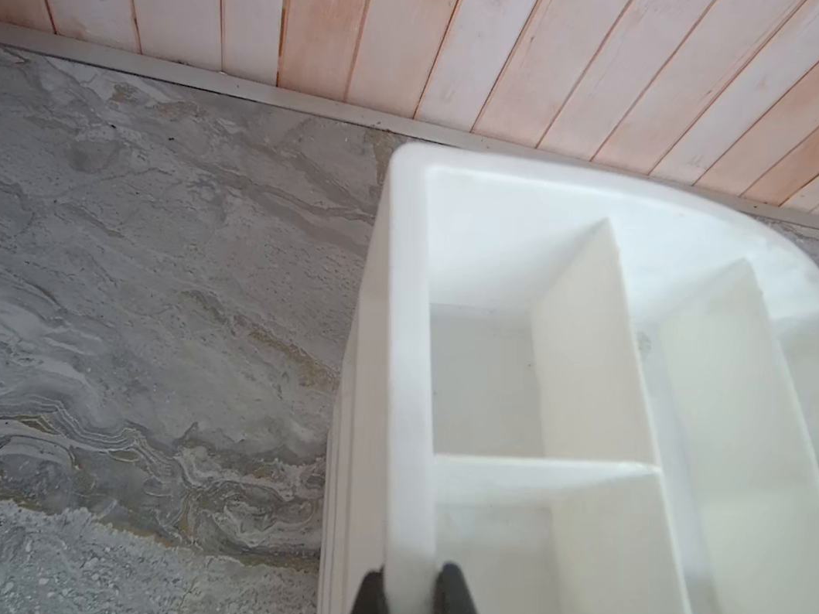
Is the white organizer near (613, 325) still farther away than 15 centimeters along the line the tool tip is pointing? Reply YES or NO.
NO
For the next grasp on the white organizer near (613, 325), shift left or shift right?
right
